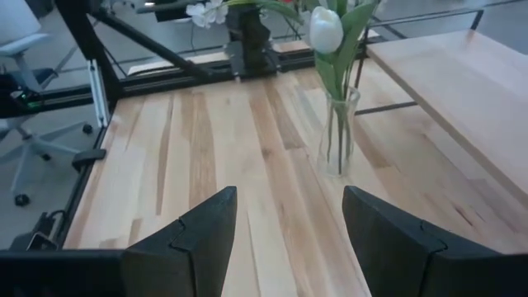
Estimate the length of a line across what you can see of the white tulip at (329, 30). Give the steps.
Actual size ~ 3.3 cm
Edge pixels: (309, 30), (342, 30)
Size in the image = 342 - 309 = 33 px
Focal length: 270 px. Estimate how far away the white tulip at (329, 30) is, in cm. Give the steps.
Distance = focal length * actual size / size in the image = 270 * 3.3 / 33 = 27.0 cm
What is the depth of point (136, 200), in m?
0.438
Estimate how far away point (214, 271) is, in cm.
7.6
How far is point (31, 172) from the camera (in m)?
1.766
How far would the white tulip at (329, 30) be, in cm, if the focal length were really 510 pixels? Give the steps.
Distance = focal length * actual size / size in the image = 510 * 3.3 / 33 = 51.0 cm
